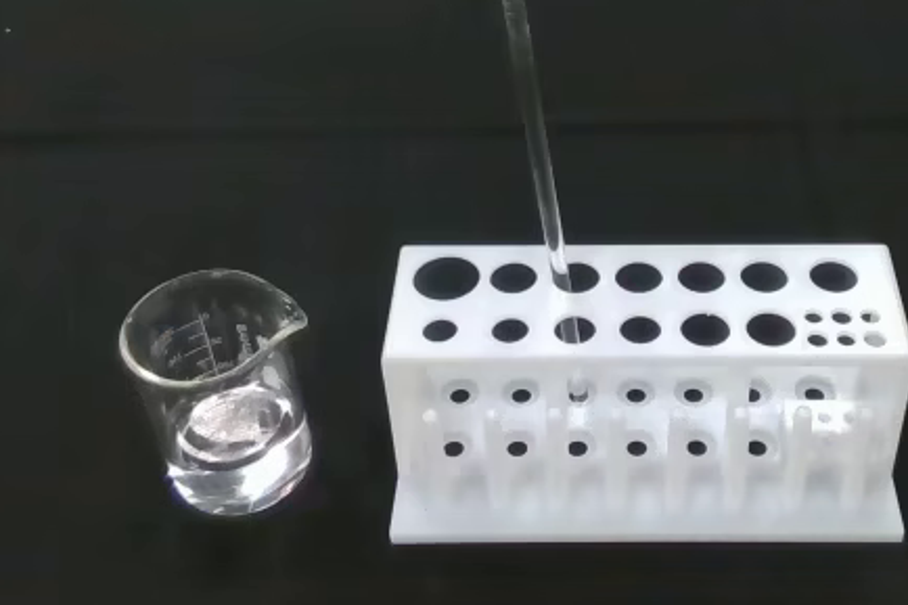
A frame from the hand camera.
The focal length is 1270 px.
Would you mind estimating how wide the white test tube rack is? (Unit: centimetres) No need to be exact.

13 centimeters.

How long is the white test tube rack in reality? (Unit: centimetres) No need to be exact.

22 centimeters.

